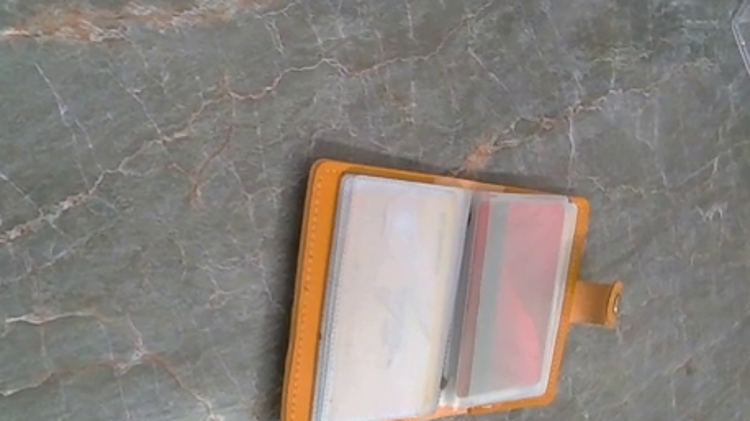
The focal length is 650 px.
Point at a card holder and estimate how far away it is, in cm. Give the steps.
Location: (436, 305)
Endpoints: (442, 414), (470, 180)
Span in the image = √((470 - 442)² + (414 - 180)²) = 236 px
Actual span ≈ 10.0 cm
Distance from the camera = focal length × actual span / span in the image = 650 × 10.0 / 236 = 27.5 cm
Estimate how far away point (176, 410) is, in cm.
21.7
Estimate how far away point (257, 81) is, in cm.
21.4
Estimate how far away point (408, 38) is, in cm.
24.5
